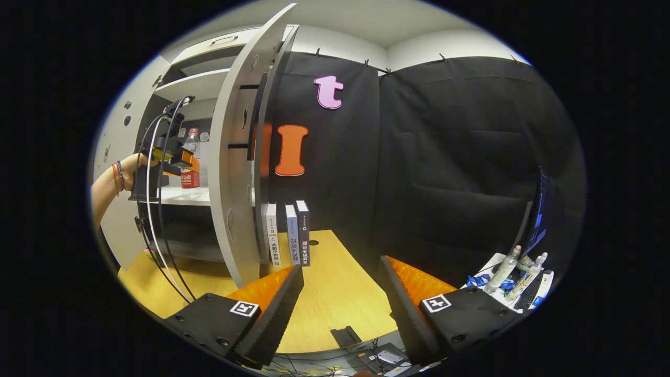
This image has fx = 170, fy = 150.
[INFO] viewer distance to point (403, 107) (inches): 32.3
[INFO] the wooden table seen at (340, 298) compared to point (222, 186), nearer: point (222, 186)
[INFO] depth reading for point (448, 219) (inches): 27.5
